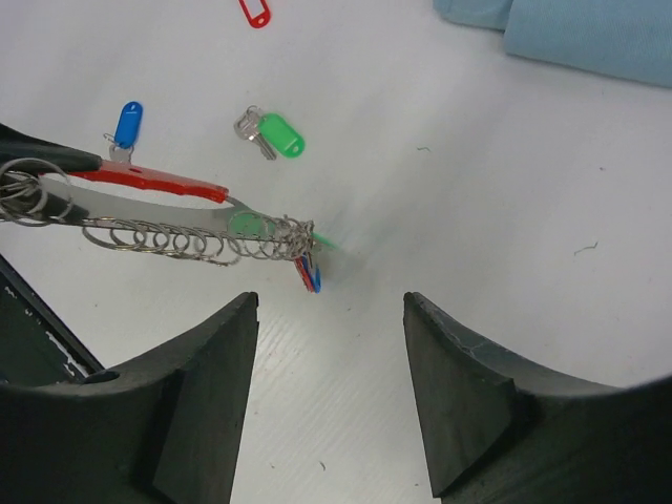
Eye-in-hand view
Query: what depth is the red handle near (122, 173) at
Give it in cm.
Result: I'd estimate 20.0 centimeters.
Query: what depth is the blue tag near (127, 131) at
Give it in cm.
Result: I'd estimate 38.0 centimeters.
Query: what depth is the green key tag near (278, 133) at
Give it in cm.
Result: I'd estimate 34.2 centimeters.
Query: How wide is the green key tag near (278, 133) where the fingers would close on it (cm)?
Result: Close to 2.2 centimeters.
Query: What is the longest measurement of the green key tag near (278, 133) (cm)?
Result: 4.6 centimeters end to end.
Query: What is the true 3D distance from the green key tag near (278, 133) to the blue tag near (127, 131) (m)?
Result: Estimated: 0.153 meters.
